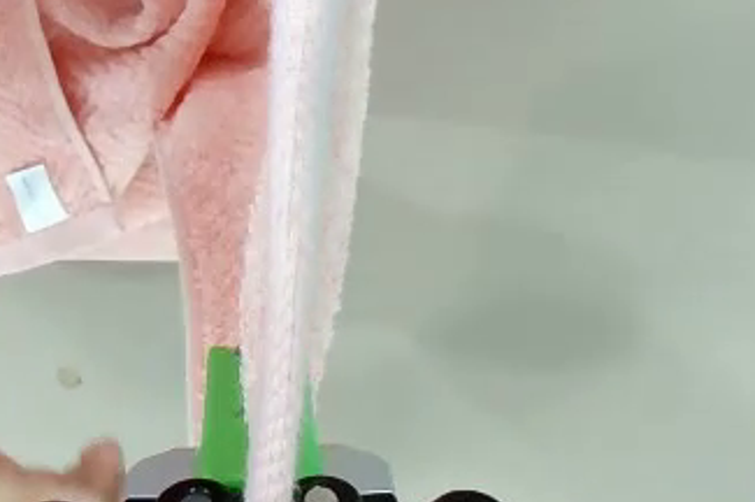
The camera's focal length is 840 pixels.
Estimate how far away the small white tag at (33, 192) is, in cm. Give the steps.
True span ≈ 4.4 cm
Edges: (24, 167), (48, 228)
Span in the image = sqrt((48 - 24)^2 + (228 - 167)^2) = 66 px
Depth = focal length * true span / span in the image = 840 * 4.4 / 66 = 56.0 cm
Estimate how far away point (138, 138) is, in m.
0.51
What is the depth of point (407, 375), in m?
0.52
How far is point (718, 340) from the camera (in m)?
0.47
